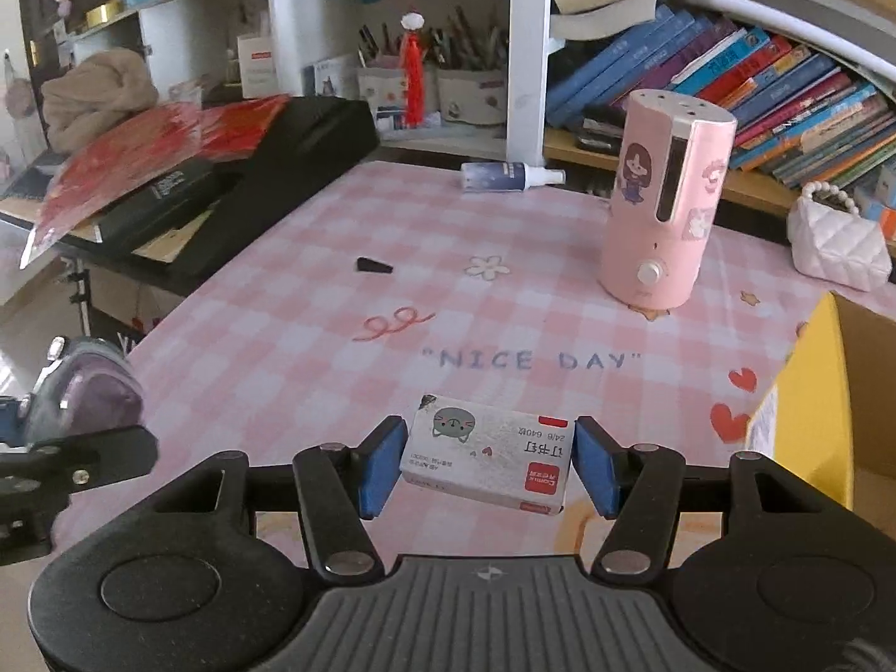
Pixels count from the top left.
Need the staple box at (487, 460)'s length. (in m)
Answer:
I'd say 0.046 meters.
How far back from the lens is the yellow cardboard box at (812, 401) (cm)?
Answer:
Roughly 17.7 centimeters from the viewpoint.
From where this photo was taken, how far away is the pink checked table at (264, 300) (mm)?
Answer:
The depth is 372 millimeters.
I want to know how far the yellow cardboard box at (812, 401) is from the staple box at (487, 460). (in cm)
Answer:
About 15.8 centimeters.
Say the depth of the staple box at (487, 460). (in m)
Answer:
It's 0.126 meters away.
